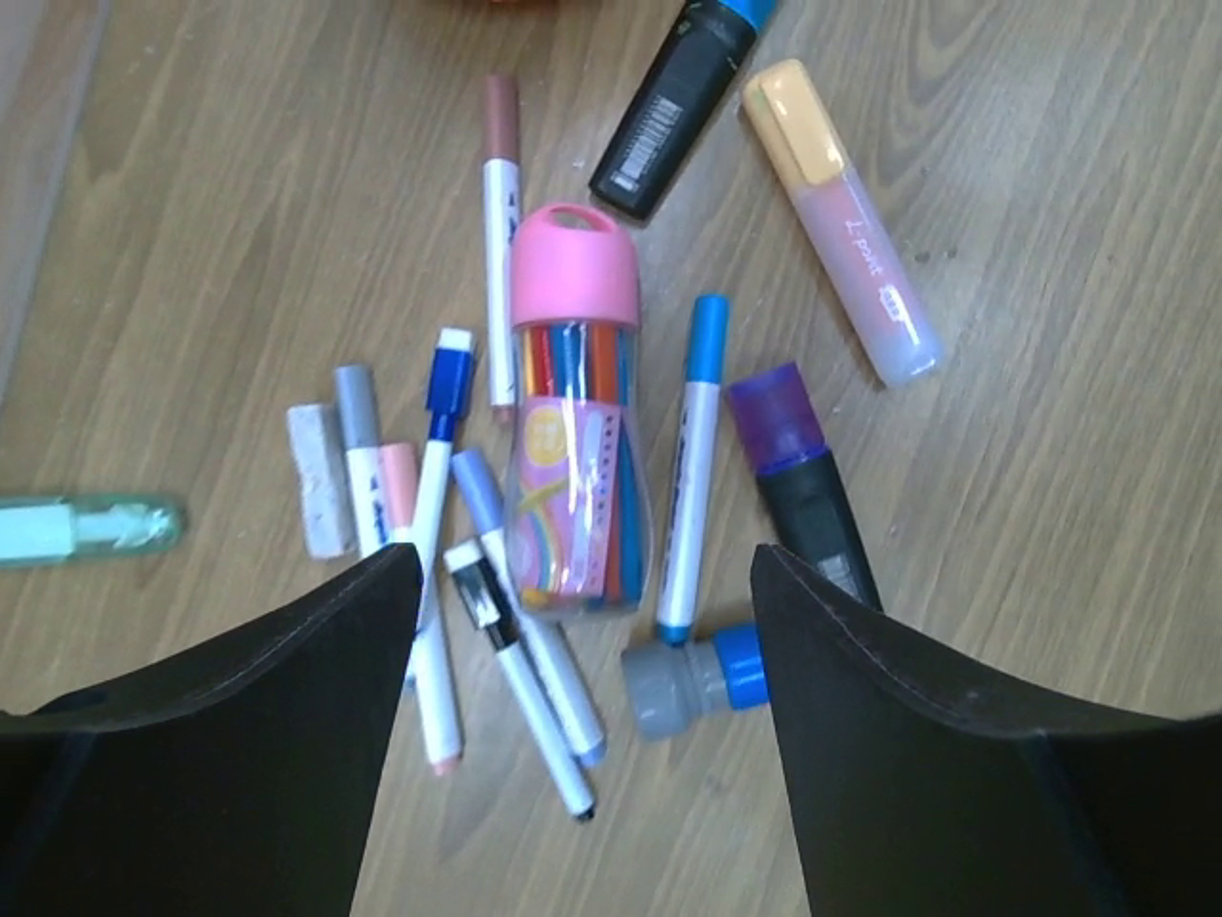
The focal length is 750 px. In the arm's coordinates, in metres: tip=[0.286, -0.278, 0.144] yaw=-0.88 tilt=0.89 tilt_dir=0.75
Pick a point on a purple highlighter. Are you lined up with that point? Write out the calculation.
Purple highlighter: pixel (802, 480)
Where the gripper would land, going straight down: (614, 531)
Gap right in the image: about 0.062 m
Gap up in the image: about 0.016 m
Image right, in the arm's axes = (cos(yaw), sin(yaw)) = (cos(-0.88), sin(-0.88)) = (0.637, -0.771)
Image up, in the arm's axes = (-sin(yaw), cos(yaw)) = (0.771, 0.637)
Move = gap right * image right + gap up * image up = 0.062 * (0.637, -0.771) + 0.016 * (0.771, 0.637) = (0.052, -0.038) m
Goal = tip + move = (0.286, -0.278) + (0.052, -0.038) = (0.338, -0.316) m
Length of the move = sqrt(0.052^2 + (-0.038)^2) = 0.064 m
Lined up (within 0.02 m)? 0.064 >= 0.02, so no
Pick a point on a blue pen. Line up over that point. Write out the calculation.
Blue pen: pixel (690, 459)
Where the gripper would land, going straight down: (614, 531)
Gap right in the image: about 0.024 m
Gap up in the image: about 0.023 m
Image right, in the arm's axes = (cos(yaw), sin(yaw)) = (cos(-0.88), sin(-0.88)) = (0.637, -0.771)
Image up, in the arm's axes = (-sin(yaw), cos(yaw)) = (0.771, 0.637)
Move = gap right * image right + gap up * image up = 0.024 * (0.637, -0.771) + 0.023 * (0.771, 0.637) = (0.033, -0.004) m
Goal = tip + move = (0.286, -0.278) + (0.033, -0.004) = (0.319, -0.282) m
Length of the move = sqrt(0.033^2 + (-0.004)^2) = 0.033 m
Lined up before moving (within 0.02 m)? 0.033 >= 0.02, so no
